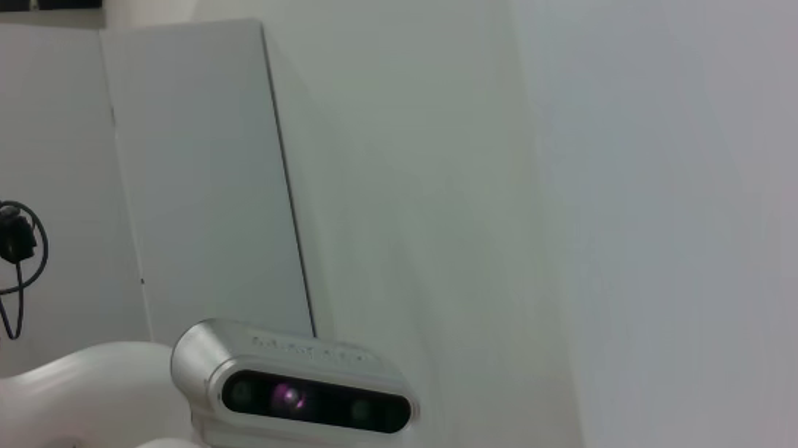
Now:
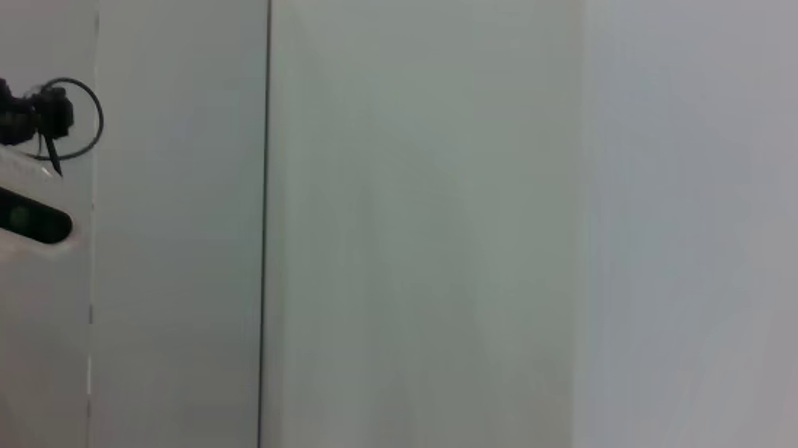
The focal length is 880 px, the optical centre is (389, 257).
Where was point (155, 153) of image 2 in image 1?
[189, 224]
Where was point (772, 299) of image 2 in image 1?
[718, 334]
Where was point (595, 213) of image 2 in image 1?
[568, 260]
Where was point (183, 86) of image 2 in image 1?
[202, 157]
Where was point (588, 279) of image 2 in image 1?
[574, 319]
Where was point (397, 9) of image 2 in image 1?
[379, 58]
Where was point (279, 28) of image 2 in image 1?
[280, 83]
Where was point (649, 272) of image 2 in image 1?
[620, 311]
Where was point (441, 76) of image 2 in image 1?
[429, 118]
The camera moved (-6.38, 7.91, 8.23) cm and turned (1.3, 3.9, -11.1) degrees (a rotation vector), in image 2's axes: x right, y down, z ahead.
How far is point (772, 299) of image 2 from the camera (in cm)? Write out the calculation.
Match in image 1: (718, 334)
Lens distortion: small
With the camera's turn undone = (718, 334) rotated by (-1.3, -3.9, 11.1) degrees = (630, 407)
Parallax in x = 630 - 772 = -142 px
Pixels from centre = 630 - 389 = 241 px
Depth = (focal length · move right - pixels from centre · move ahead) / parallax = (880 · (-6.38) - 241 · 8.23) / (-142) = (-5614.4 - 1983.43) / (-142) = -7597.83 / (-142) = 53.5 cm
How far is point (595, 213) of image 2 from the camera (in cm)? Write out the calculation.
Match in image 1: (568, 260)
Lens distortion: small
With the camera's turn undone = (568, 260) rotated by (-1.3, -3.9, 11.1) degrees = (501, 308)
Parallax in y = 308 - 213 = 95 px
Pixels from centre = 308 - 257 = 51 px
Depth = (focal length · move down - pixels from centre · move ahead) / parallax = (880 · 7.91 - 51 · 8.23) / 95 = (6960.8 - 419.73) / 95 = 6541.07 / 95 = 68.9 cm
